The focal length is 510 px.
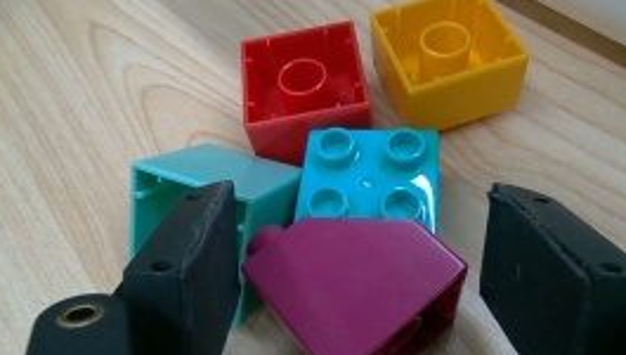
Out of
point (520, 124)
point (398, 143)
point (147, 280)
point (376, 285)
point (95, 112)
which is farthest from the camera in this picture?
point (95, 112)

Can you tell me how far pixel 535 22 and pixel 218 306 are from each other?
138 millimetres

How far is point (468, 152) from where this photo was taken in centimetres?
14.1

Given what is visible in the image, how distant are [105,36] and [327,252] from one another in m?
0.144

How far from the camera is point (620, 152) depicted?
134mm

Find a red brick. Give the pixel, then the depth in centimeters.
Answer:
(308, 88), 14.2 centimeters

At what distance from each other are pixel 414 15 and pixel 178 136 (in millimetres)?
79

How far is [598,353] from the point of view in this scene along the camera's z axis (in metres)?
0.070

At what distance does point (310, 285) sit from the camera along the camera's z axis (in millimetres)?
93

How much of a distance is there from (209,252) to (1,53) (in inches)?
6.69

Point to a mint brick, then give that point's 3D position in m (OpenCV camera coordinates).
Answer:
(230,169), at (-0.020, -0.002, 0.122)

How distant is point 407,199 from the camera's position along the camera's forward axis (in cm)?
11.1

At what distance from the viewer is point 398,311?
87 millimetres

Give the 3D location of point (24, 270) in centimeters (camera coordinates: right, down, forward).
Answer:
(-8.1, 2.6, 14.2)

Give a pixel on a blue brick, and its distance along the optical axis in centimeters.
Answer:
[369, 176], 11.8 centimeters

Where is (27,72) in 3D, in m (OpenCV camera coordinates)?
(-0.105, -0.038, 0.191)

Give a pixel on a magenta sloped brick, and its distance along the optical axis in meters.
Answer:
(357, 301), 0.090 meters

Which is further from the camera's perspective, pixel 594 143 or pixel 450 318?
pixel 594 143

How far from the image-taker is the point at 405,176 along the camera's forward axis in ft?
0.382

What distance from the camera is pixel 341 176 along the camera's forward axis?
119 millimetres

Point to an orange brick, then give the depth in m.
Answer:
(450,50), 0.141 m

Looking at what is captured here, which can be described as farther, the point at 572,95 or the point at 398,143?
the point at 572,95
